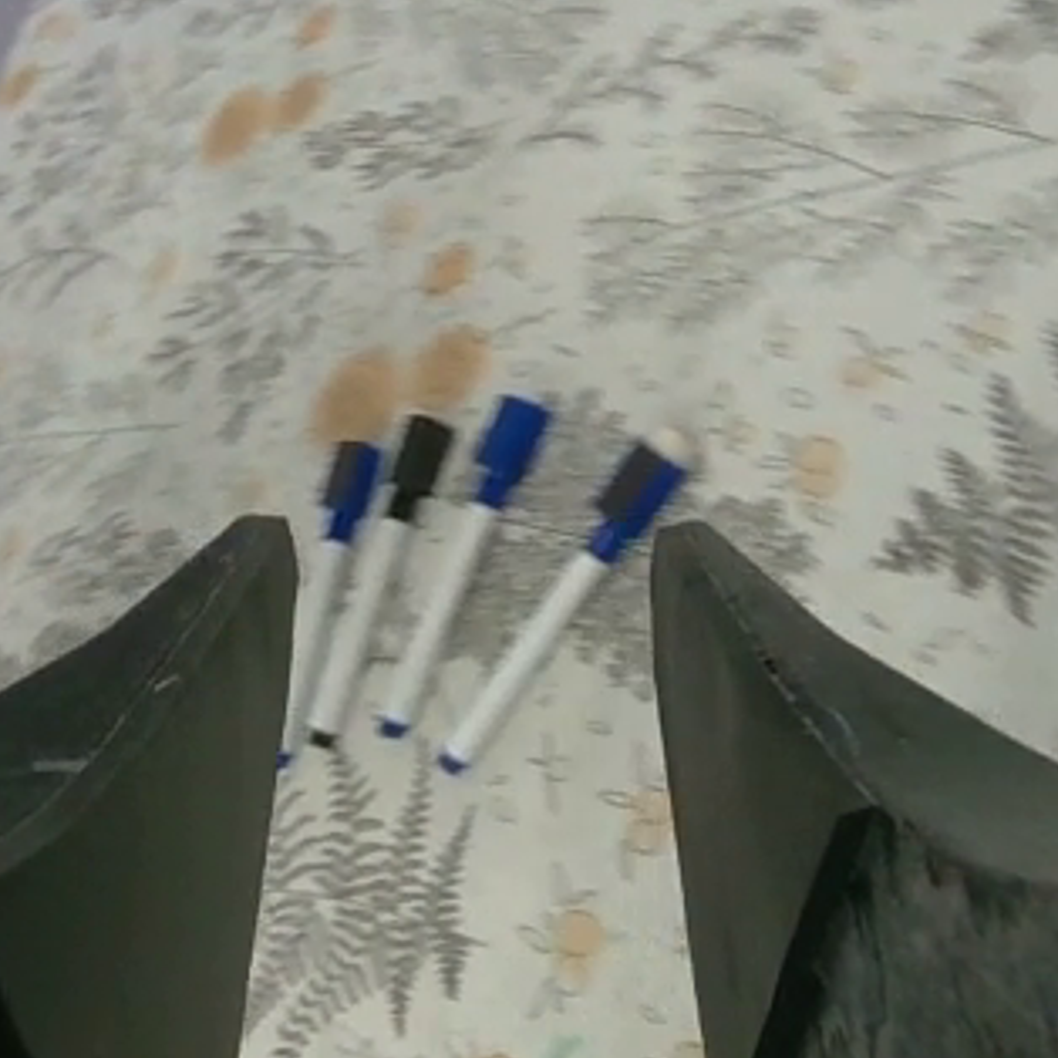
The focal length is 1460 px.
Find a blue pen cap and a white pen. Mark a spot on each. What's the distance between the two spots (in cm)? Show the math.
Blue pen cap: pixel (520, 419), depth ~ 42.5 cm
White pen: pixel (648, 476), depth ~ 38.6 cm
Difference across the image ~ 3.6 cm
Depth difference = 42.5 - 38.6 = 3.9 cm
Total distance = sqrt(difference across the image**2 + depth difference**2) = sqrt(3.6**2 + 3.9**2) = 5.3 cm
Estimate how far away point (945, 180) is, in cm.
37.8
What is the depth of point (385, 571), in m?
0.445
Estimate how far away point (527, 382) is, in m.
0.446
